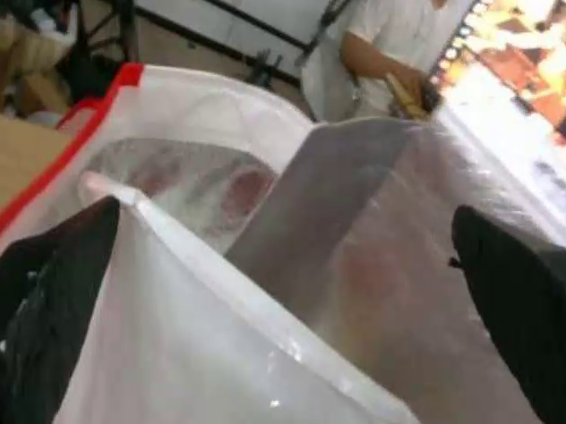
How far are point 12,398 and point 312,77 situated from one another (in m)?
2.006

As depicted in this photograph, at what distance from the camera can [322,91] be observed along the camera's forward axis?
1.950m

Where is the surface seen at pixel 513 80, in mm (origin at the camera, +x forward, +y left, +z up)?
(1189, -606, 261)

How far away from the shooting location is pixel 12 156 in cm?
48.2

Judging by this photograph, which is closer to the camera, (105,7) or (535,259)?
(535,259)

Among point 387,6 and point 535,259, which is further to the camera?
point 387,6

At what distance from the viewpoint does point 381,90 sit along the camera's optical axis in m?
1.689

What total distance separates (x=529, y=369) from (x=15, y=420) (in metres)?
0.107

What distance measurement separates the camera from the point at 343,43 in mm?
1770

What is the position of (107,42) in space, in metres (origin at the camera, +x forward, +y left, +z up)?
(2.076, 0.864, 0.626)

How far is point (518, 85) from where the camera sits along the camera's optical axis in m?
1.187

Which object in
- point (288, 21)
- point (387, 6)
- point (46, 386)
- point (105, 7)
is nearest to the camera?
point (46, 386)

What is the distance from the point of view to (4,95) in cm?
152.8

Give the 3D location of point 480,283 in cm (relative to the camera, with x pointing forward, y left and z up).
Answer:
(11.7, -5.2, -1.4)

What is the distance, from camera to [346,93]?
183.3cm

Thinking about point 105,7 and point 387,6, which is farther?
point 105,7

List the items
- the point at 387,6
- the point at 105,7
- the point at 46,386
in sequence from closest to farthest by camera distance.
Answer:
the point at 46,386, the point at 387,6, the point at 105,7

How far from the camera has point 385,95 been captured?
167.8 cm

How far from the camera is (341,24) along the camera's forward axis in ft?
6.267

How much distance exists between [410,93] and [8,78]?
1472 millimetres

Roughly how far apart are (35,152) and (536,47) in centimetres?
119.0

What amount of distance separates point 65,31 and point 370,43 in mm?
1348

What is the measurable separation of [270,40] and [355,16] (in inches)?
50.17
